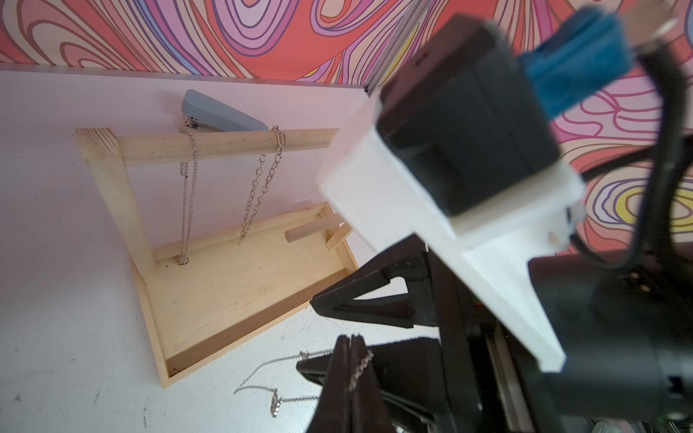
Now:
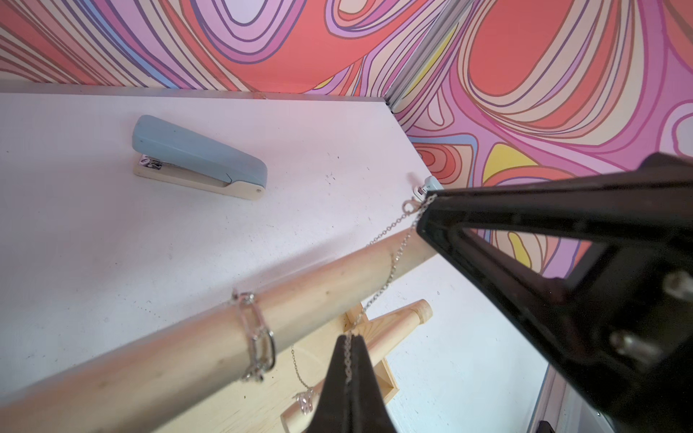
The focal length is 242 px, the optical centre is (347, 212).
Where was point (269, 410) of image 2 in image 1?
[276, 278]
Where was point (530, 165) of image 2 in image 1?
hidden
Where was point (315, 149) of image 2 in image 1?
[305, 122]
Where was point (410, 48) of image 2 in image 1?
[382, 44]
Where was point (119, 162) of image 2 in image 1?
[169, 123]
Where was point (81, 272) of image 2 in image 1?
[156, 186]
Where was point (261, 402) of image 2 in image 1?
[271, 273]
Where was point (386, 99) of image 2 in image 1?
[365, 86]
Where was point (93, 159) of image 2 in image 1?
[153, 120]
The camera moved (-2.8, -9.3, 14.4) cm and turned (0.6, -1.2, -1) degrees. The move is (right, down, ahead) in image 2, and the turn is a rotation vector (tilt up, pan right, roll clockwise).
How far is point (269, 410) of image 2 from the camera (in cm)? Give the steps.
Match in image 1: (276, 278)
Lens distortion: small, but non-square pixels can throw off triangulation
Depth by eye ≈ 25.6 cm
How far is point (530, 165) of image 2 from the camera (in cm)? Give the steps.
Match in image 1: hidden, so can't triangulate
Depth by eye ≈ 53.3 cm
